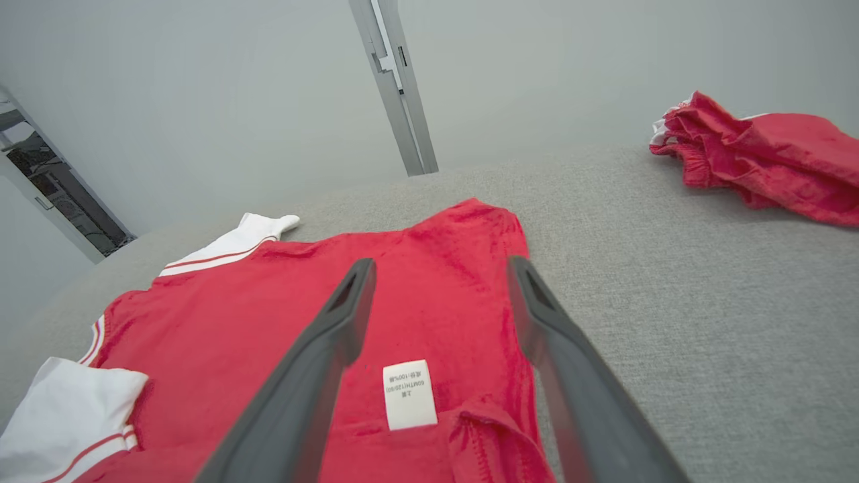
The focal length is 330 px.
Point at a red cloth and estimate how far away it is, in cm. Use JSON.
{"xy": [758, 154], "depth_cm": 22.2}
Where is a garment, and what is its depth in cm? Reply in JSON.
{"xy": [268, 316], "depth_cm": 27.7}
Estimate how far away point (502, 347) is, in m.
0.196
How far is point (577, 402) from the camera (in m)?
0.064
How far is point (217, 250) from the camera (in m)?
0.386
